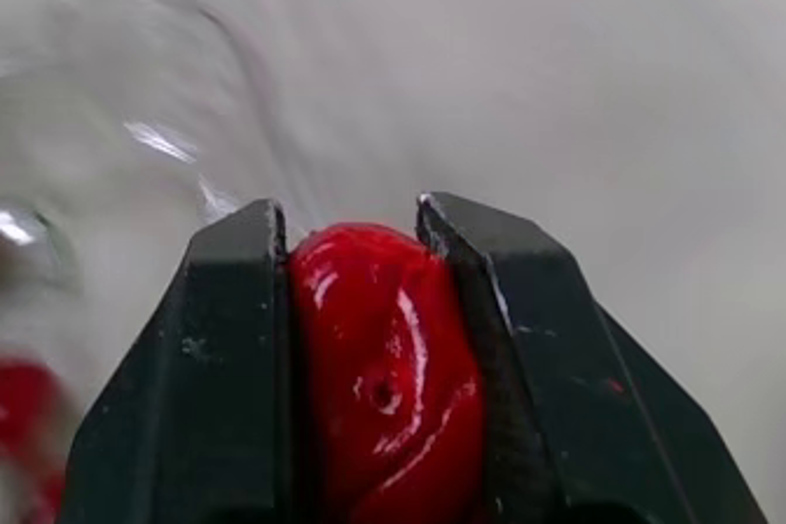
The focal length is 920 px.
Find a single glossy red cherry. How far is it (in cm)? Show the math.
Position in the image: (387, 410)
Edges: (309, 420), (484, 410)
Span in pixels = sqrt((484 - 309)^2 + (420 - 410)^2) = 175 px
Actual span ≈ 1.3 cm
Distance from the camera = focal length * actual span / span in pixels = 920 * 1.3 / 175 = 6.8 cm
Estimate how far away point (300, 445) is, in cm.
7.0
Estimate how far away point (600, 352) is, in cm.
6.6
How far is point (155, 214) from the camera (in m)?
0.305
